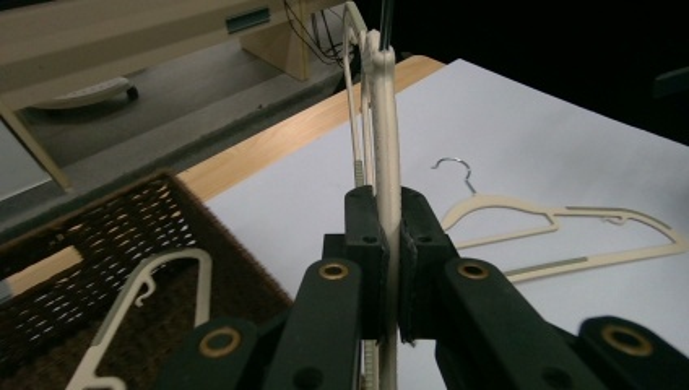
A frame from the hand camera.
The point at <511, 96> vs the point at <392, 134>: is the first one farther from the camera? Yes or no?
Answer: yes
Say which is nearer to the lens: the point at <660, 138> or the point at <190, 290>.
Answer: Should be the point at <190, 290>.
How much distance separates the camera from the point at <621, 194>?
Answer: The point at <621, 194> sits about 18.3 in away.
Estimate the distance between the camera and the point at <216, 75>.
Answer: Close to 74.2 in.
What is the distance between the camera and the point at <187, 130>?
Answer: About 60.8 in from the camera.
